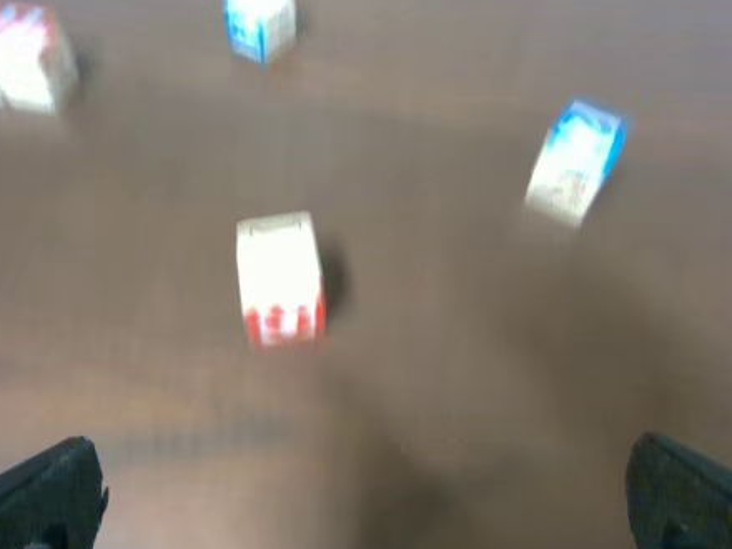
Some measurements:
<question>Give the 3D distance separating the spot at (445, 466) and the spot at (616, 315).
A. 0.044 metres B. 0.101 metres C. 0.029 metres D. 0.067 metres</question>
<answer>B</answer>
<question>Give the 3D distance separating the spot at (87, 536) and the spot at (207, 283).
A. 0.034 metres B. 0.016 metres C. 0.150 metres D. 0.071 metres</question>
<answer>C</answer>
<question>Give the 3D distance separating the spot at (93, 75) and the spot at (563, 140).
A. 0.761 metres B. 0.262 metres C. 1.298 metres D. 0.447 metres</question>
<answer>B</answer>
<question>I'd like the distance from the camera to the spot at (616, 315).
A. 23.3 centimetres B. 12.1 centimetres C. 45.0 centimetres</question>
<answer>A</answer>
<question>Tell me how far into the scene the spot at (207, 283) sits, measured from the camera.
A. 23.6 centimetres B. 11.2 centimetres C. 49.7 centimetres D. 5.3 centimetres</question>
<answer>A</answer>
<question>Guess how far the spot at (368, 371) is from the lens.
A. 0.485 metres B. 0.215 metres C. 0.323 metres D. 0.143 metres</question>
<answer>B</answer>
